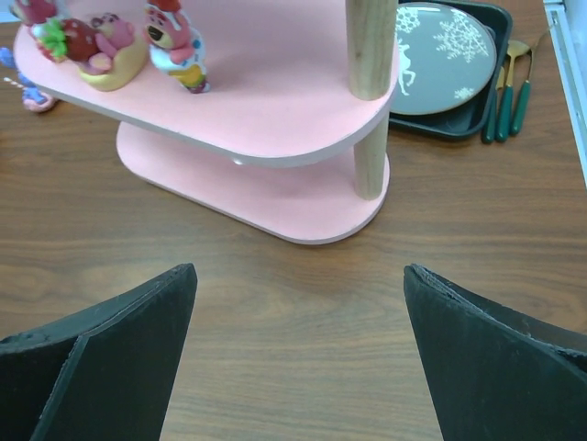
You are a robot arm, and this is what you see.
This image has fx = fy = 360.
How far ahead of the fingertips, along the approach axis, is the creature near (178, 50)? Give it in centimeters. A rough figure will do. 17
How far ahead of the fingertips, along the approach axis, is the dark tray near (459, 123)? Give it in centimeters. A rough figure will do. 32
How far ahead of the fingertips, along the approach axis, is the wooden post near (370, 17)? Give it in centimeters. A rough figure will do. 14
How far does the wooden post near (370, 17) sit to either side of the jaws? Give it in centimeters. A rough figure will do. right by 4
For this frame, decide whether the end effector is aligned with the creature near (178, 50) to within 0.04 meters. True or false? False
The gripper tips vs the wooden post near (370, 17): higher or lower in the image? Lower
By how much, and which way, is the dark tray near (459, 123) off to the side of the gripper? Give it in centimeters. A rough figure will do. right by 21
